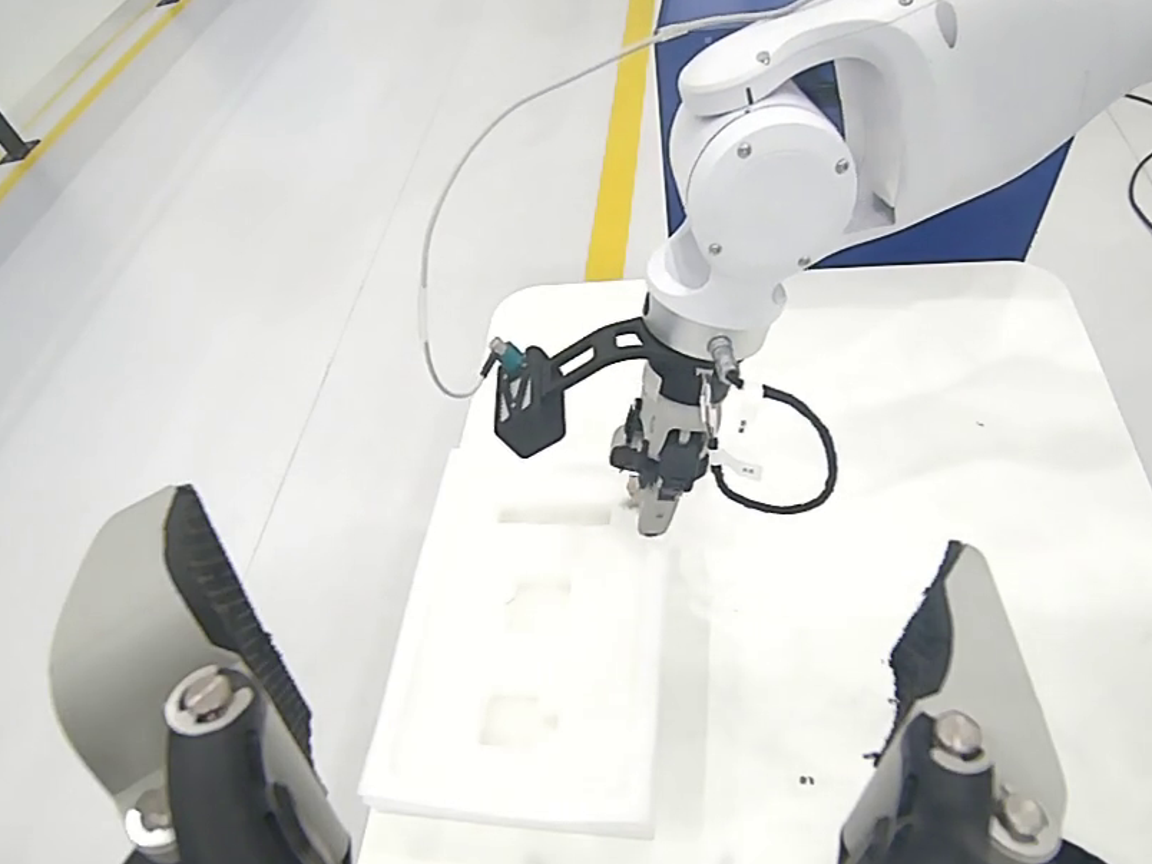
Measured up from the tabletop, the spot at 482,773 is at 3.5 centimeters.
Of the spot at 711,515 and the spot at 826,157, the spot at 711,515 is lower.
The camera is 50.1 centimeters above the tabletop.
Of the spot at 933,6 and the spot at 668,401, the spot at 933,6 is higher.
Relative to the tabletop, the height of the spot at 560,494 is 3.1 centimeters.
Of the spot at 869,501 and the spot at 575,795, the spot at 869,501 is lower.
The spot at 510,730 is 3.4 centimeters above the tabletop.
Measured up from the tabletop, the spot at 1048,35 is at 35.8 centimeters.
